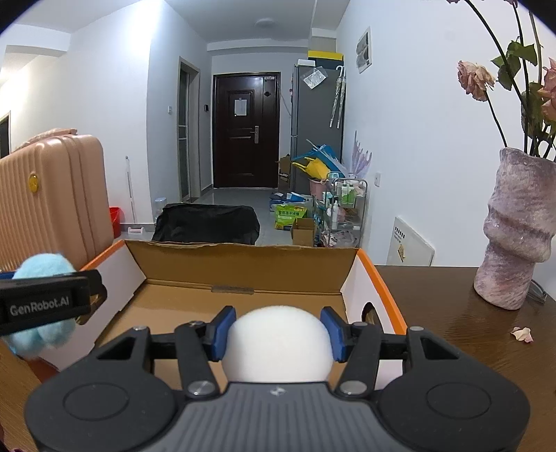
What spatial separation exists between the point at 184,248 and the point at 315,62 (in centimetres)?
287.1

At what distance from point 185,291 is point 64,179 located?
249 mm

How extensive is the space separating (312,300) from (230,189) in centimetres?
444.6

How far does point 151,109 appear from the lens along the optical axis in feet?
6.996

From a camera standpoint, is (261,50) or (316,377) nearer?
(316,377)

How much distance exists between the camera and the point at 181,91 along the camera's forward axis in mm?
2879

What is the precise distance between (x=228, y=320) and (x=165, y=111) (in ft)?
10.207

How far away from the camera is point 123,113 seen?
6.585 feet

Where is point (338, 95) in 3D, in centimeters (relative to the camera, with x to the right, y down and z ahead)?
(63.9, -165.0, 234.1)

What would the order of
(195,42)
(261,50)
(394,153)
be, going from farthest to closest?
(261,50), (195,42), (394,153)

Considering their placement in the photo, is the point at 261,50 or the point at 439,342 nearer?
the point at 439,342

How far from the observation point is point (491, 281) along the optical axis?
0.995 feet

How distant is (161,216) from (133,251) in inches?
33.26

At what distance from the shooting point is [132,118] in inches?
80.23

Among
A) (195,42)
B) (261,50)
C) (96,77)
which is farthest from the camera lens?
(261,50)

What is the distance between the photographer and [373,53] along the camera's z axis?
1351mm

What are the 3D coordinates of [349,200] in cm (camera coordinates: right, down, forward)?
(48.2, -34.5, 169.5)

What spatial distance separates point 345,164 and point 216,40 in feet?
10.478

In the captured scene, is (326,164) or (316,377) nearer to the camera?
(316,377)

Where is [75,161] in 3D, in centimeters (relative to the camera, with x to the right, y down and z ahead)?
(-30.5, -13.5, 28.1)

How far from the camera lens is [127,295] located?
0.987ft

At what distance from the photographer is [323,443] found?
39 mm

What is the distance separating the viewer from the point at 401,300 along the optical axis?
1.076ft
